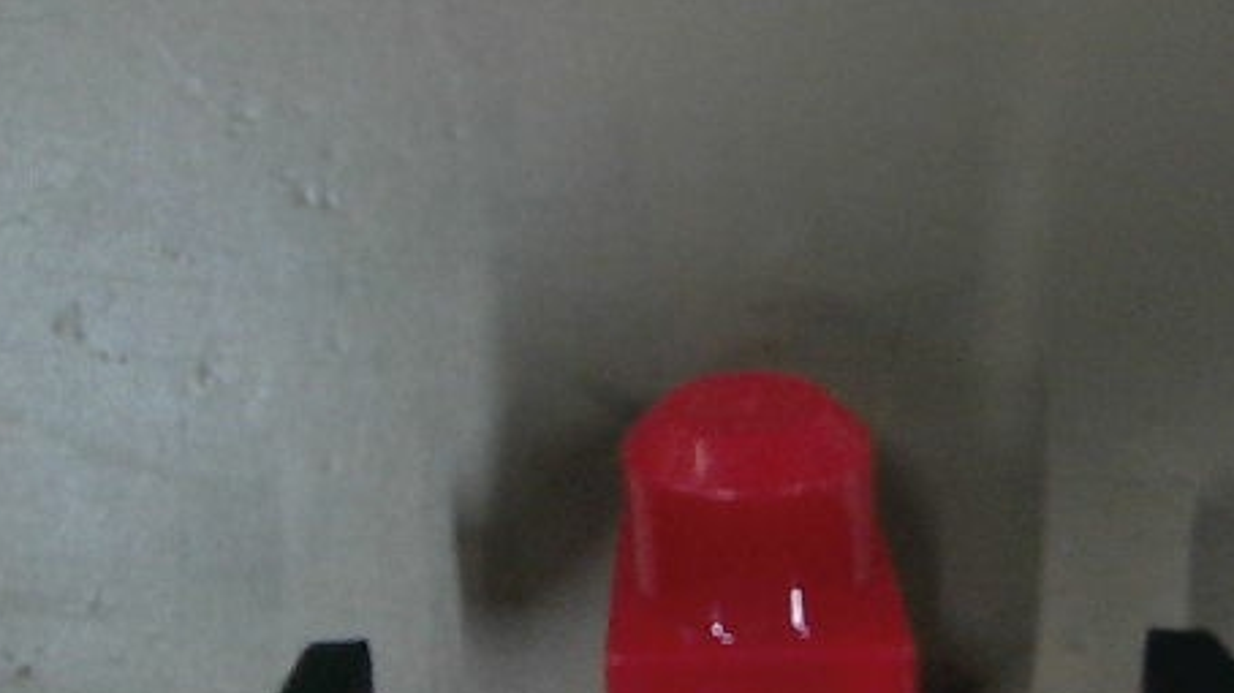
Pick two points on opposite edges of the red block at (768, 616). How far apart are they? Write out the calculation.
Real size ≈ 3.0 cm
Edges: (612, 616), (903, 616)
Apparent size = 903 - 612 = 291 px
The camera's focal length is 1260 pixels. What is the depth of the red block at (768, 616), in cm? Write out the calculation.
Distance from the camera = focal length × real size / apparent size = 1260 × 3.0 / 291 = 13.0 cm
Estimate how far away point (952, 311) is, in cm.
14.8
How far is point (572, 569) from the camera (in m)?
0.158
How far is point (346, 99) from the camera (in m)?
0.144
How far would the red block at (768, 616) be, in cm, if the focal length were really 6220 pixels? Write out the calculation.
Distance from the camera = focal length × real size / apparent size = 6220 × 3.0 / 291 = 64.1 cm
